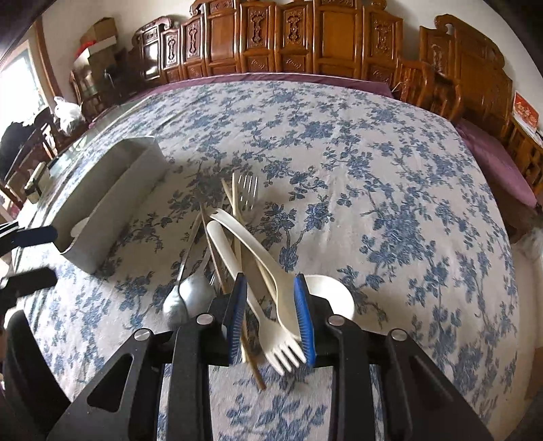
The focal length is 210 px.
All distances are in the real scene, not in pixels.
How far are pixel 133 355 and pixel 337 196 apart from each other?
0.748ft

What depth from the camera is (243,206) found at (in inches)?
8.93

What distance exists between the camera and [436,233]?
18.5 cm

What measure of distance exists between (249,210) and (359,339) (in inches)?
7.10

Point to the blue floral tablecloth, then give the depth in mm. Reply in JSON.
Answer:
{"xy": [391, 204], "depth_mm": 214}

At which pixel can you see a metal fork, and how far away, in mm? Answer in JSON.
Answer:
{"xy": [247, 192], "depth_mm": 239}

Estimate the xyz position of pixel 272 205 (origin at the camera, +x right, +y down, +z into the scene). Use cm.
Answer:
(0.3, -2.5, 22.5)

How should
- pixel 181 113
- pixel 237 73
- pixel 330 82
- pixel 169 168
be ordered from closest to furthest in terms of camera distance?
pixel 169 168
pixel 181 113
pixel 330 82
pixel 237 73

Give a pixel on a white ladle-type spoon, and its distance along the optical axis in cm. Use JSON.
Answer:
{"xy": [331, 293], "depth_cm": 15.0}

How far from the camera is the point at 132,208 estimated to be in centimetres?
23.3

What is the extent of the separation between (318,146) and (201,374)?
29.9cm

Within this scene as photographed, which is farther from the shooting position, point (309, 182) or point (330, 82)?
point (330, 82)

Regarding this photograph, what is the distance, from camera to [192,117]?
0.393 metres

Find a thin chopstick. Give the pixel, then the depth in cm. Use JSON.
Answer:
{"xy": [253, 364], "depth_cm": 13.4}

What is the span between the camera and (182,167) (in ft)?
0.931

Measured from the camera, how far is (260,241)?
0.201 metres

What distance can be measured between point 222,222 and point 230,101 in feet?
1.235

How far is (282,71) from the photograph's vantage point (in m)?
0.963

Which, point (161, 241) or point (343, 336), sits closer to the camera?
point (343, 336)

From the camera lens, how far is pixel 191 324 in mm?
71

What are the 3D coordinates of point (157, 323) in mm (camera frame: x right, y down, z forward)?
(-104, 87, 159)

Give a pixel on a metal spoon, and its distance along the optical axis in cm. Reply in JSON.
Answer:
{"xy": [178, 301], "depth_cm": 15.2}
